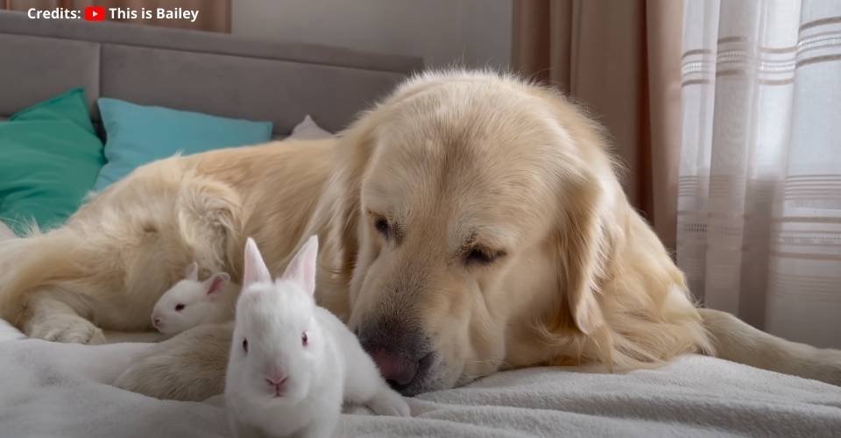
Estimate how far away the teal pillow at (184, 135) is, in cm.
205.5
